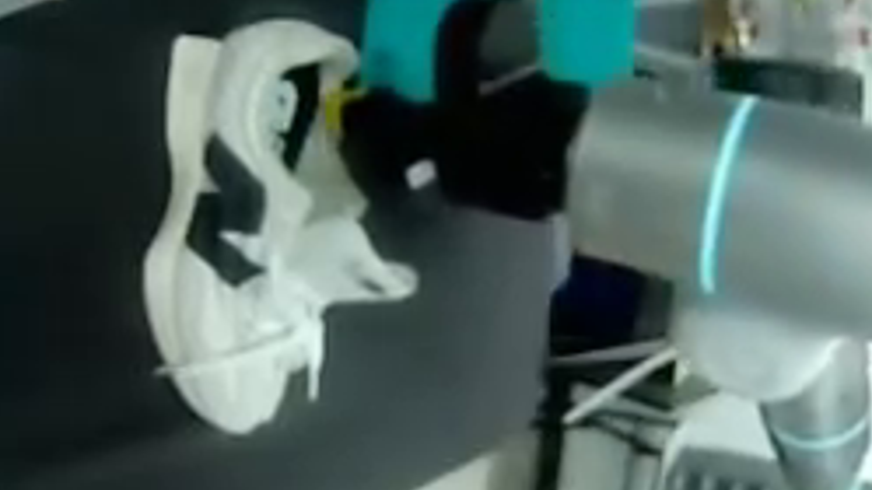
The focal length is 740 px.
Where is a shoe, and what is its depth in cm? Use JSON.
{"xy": [264, 246], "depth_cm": 45.1}
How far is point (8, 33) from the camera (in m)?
0.35
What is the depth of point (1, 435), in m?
0.38
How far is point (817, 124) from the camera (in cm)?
29.6
